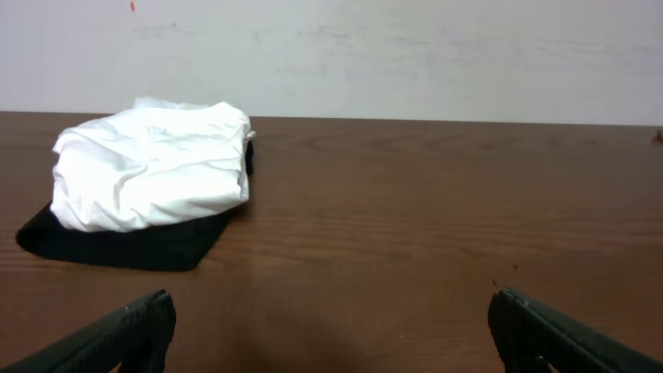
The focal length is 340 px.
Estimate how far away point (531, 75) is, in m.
0.61
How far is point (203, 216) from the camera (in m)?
0.31
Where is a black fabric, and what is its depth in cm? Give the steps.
Location: (164, 248)
Opposite edges: (17, 233), (214, 241)
Span in pixels = √((214 − 17)² + (241 − 233)²) = 197 px
Physical span ≈ 17.5 cm
Distance = focal length × physical span / span in pixels = 340 × 17.5 / 197 = 30.2 cm
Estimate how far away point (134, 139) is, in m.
0.35
